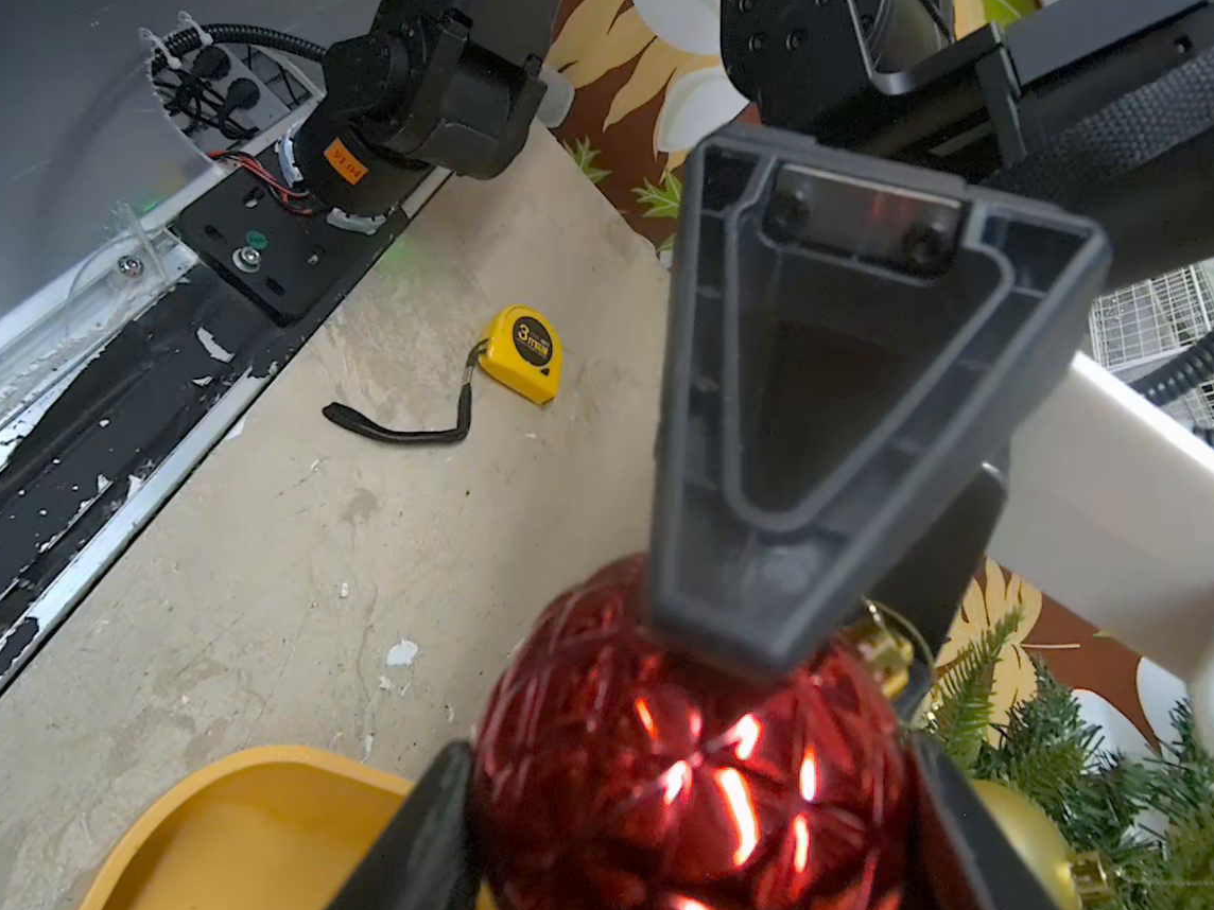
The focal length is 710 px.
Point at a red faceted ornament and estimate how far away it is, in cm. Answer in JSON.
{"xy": [689, 810], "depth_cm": 6.9}
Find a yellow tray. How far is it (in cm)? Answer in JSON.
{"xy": [214, 886], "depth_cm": 27.0}
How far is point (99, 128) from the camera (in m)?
0.345
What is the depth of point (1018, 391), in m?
0.092
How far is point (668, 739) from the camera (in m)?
0.072
